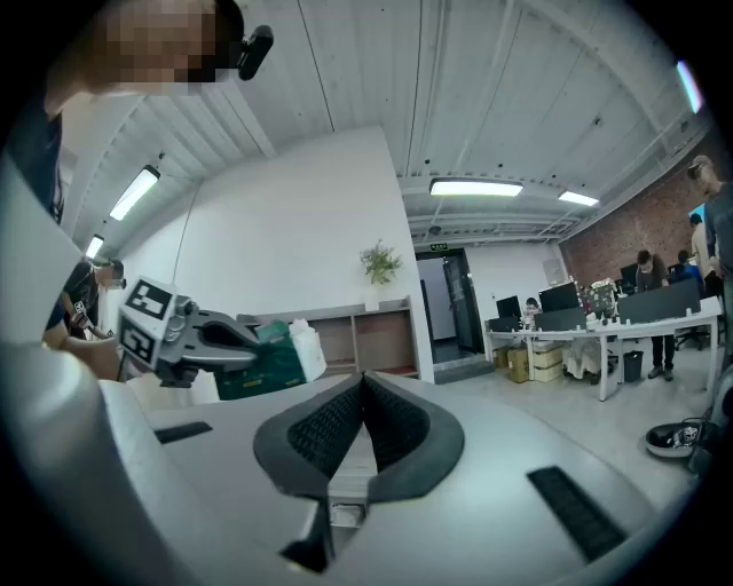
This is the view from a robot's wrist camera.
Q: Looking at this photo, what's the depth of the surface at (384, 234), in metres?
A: 0.97 m
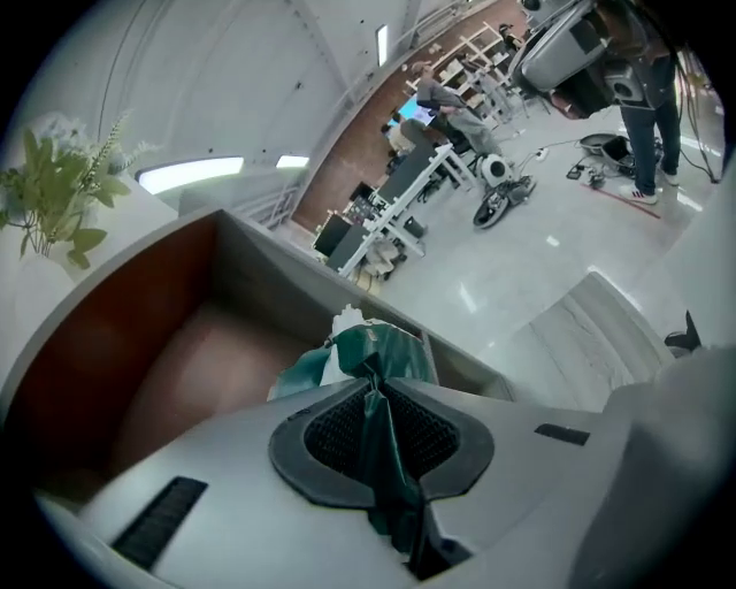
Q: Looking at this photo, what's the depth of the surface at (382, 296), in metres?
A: 2.84 m
